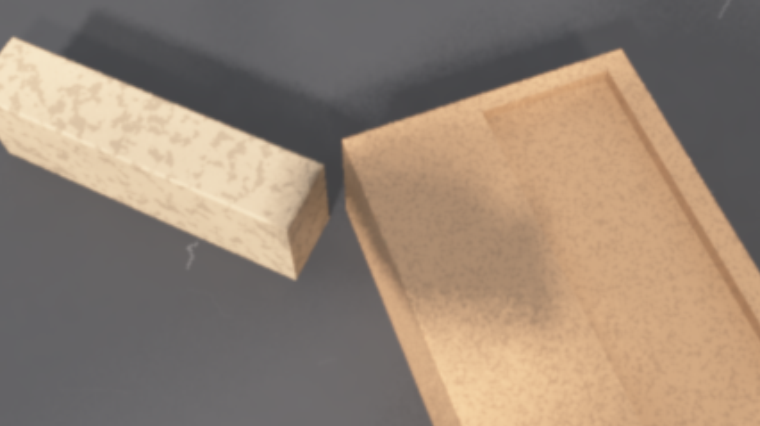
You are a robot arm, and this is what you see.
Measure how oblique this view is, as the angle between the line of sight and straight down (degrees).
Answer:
25
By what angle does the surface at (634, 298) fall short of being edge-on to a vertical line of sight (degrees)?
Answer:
90
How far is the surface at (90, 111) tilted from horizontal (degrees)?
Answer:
0
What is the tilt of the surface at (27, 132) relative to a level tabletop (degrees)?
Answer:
90
